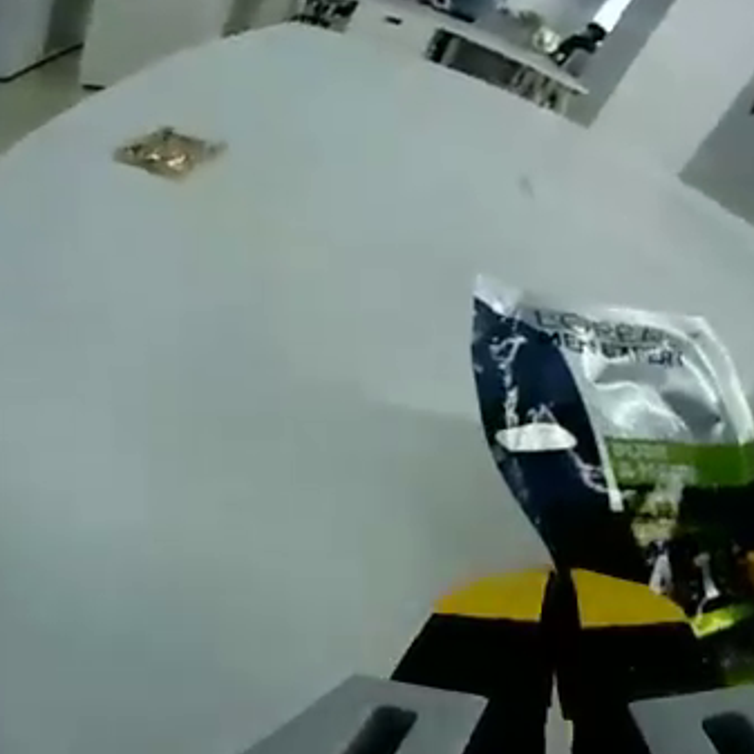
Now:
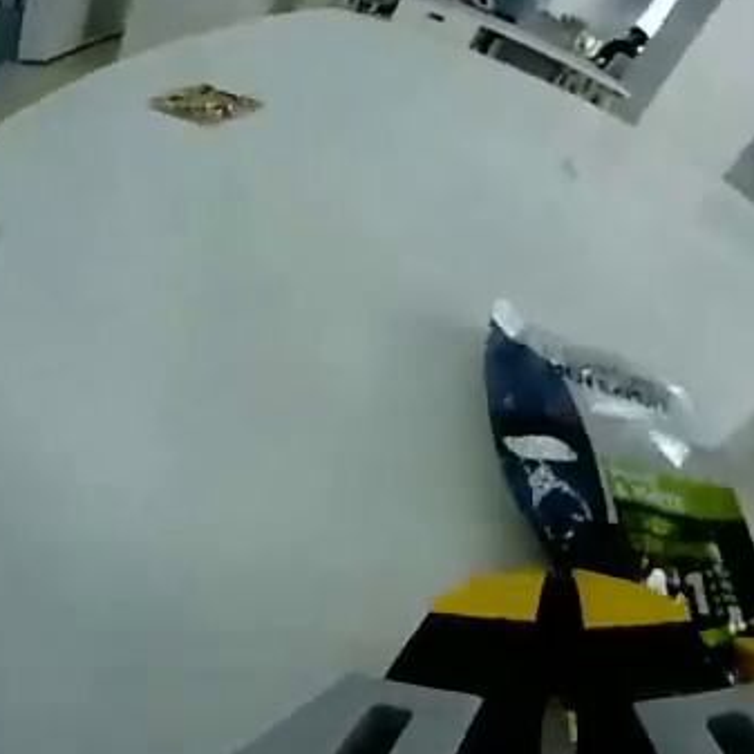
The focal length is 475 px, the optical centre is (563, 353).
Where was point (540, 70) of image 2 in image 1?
[497, 73]
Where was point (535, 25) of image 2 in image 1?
[493, 24]
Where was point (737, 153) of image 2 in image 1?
[697, 143]
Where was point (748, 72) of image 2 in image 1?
[707, 64]
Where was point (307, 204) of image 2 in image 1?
[280, 258]
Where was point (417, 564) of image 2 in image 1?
[414, 602]
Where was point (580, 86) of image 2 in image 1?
[537, 85]
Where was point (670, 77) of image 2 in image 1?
[628, 71]
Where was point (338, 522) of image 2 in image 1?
[344, 571]
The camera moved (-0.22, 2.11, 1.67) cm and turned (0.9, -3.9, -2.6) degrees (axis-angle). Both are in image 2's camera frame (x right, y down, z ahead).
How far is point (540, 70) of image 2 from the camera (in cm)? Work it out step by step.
Match in image 1: (497, 73)
Lens distortion: too large to triangulate
Depth by eye ≈ 266.6 cm
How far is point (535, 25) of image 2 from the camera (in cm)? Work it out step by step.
Match in image 1: (493, 24)
Lens distortion: too large to triangulate
Depth by eye ≈ 281.6 cm
